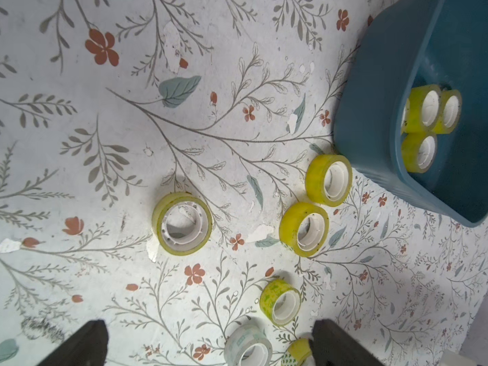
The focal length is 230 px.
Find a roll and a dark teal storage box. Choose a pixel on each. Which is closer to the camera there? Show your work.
Roll: at (182, 237), depth ≈ 18.1 cm
Dark teal storage box: at (453, 43), depth ≈ 24.4 cm
Comparison: 18.1 < 24.4
Answer: roll
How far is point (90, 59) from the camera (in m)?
0.14
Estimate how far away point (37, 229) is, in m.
0.14
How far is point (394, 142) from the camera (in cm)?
17.4
